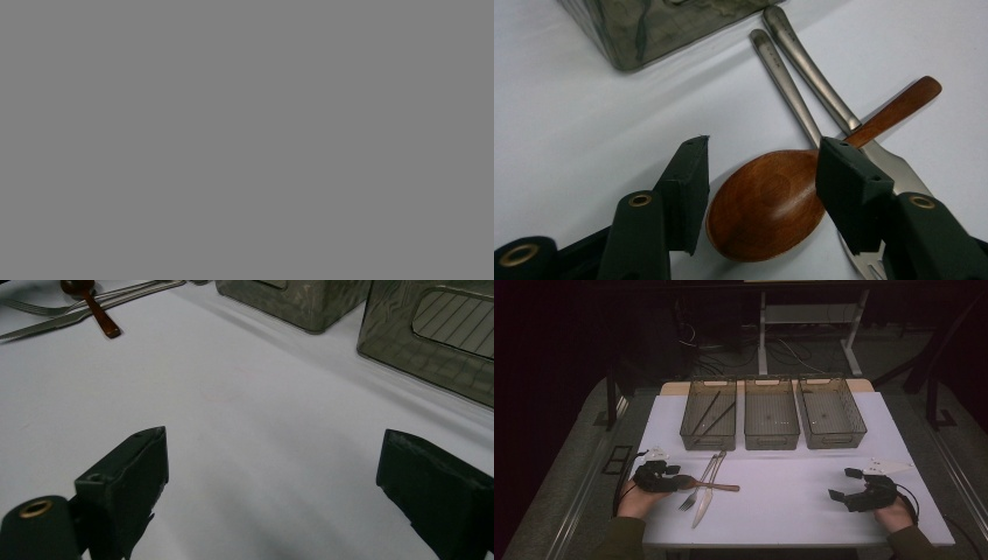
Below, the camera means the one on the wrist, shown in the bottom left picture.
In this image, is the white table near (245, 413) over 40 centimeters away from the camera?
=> no
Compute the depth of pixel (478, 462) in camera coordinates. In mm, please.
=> 136 millimeters
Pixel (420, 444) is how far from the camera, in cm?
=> 7.7 centimeters
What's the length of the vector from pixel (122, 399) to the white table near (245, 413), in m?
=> 0.105 meters
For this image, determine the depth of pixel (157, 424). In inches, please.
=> 7.3 inches
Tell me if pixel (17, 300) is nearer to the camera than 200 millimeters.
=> no
